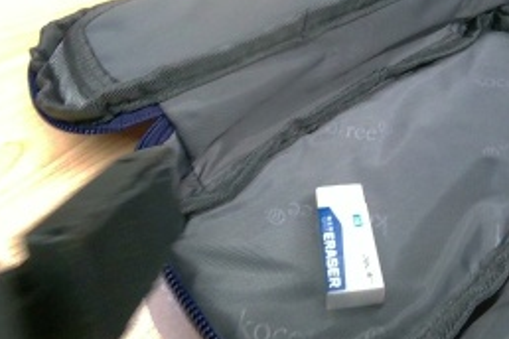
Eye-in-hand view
How wide should I open the fingers to get around the white eraser? Use cm.
~1.7 centimetres
Looking at this picture, how long is the white eraser? Use cm.
~4.2 centimetres
What depth would a depth sensor at the camera report for the white eraser? Use cm.
~14.1 centimetres
